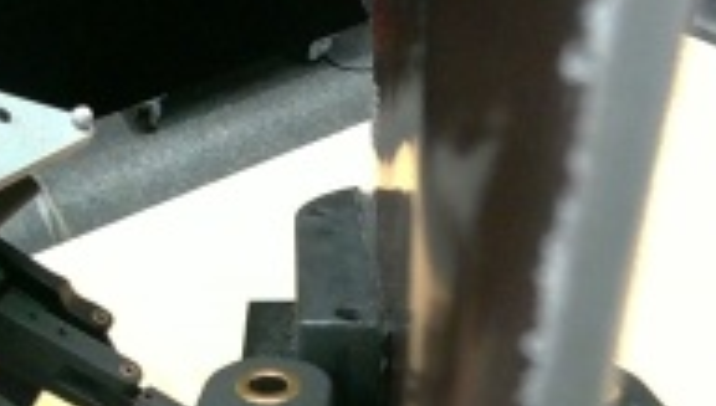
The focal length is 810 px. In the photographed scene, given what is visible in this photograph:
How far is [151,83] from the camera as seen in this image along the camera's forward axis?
4.806 feet

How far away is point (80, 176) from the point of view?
1548 millimetres

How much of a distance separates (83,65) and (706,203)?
1.18 m

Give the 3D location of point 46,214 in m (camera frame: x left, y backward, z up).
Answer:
(0.577, -1.468, -0.021)

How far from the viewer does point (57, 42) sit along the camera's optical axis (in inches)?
51.58

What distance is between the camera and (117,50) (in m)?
1.38

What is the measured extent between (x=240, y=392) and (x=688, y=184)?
1.267 feet

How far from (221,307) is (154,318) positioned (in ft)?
0.10

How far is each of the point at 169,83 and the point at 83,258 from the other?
113.0cm

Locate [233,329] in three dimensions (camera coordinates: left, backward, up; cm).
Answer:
(5.6, -36.1, -5.7)

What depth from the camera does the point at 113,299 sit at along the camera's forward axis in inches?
15.12

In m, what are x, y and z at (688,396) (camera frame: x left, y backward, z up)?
(-0.125, -0.315, -0.074)

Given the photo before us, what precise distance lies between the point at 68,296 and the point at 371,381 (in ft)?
0.64

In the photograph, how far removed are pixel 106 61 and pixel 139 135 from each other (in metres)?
0.28

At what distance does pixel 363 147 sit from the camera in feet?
1.53

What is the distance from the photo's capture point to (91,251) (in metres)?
0.41

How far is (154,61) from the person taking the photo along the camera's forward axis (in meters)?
1.44

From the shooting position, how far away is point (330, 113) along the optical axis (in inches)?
65.10
